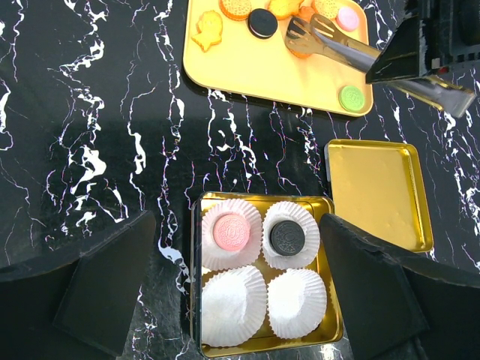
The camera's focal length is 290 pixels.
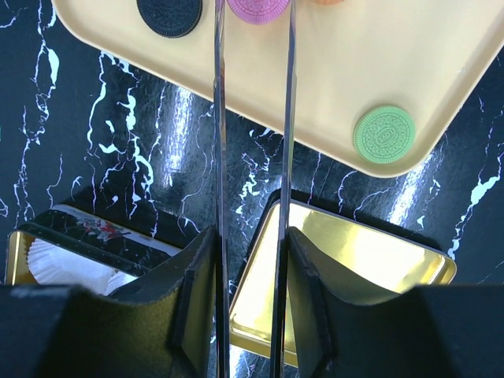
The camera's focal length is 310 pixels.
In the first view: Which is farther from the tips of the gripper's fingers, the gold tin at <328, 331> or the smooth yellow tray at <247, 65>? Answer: the smooth yellow tray
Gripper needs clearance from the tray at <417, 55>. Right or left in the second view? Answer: left
